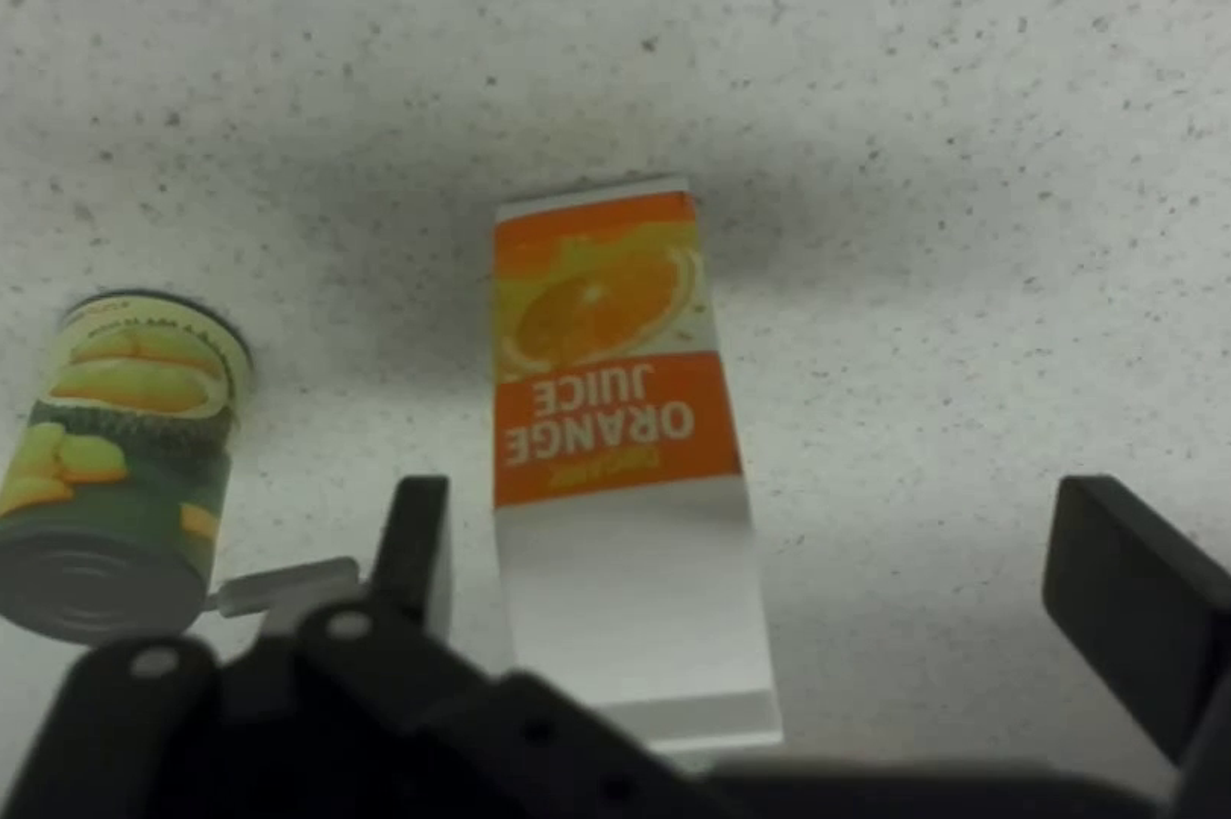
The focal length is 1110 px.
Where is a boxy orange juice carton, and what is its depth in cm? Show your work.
Position in the image: (629, 563)
Edges: (494, 496), (740, 456)
Size in the image = √((740 − 494)² + (496 − 456)²) = 249 px
Actual size ≈ 3.8 cm
Distance from the camera = focal length × actual size ÷ size in the image = 1110 × 3.8 ÷ 249 = 16.9 cm
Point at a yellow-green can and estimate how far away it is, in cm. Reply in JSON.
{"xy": [96, 548], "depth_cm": 20.2}
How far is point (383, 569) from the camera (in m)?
0.13
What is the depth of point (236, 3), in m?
0.19
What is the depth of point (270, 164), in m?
0.21
